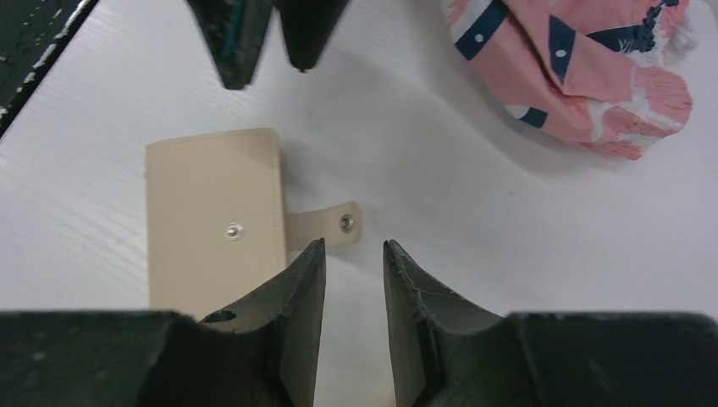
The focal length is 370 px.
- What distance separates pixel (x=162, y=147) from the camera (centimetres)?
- Maybe 19.2 centimetres.
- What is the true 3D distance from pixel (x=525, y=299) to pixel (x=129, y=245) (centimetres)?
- My estimate is 24.2 centimetres.
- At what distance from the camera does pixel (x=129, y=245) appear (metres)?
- Approximately 0.208 metres.
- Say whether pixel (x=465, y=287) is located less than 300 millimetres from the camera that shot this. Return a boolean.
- True
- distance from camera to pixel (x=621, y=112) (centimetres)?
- About 19.6 centimetres from the camera.
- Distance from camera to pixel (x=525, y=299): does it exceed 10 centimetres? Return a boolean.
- True
